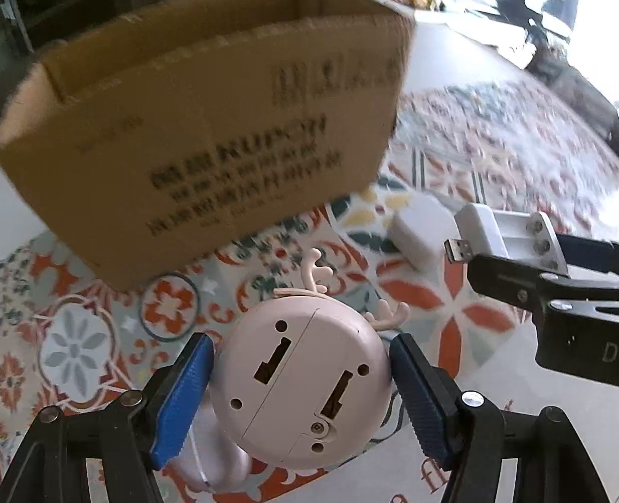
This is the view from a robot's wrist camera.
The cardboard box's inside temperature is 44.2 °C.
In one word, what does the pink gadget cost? Unknown
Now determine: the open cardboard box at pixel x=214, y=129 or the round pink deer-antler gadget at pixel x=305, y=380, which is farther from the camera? open cardboard box
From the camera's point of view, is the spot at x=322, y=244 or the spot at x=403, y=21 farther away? spot at x=322, y=244
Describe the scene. A round pale pink gadget with antler-like prongs sits between two gripper fingers, above a surface with a colorful floral pattern. Behind it is a brown cardboard box with dark printing. To the right are a small whitish object and part of another black gripper-like device holding something white with a metal connector.
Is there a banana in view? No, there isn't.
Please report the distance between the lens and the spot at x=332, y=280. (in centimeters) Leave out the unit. 21.9
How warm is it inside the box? It is 44.2 °C inside the box.
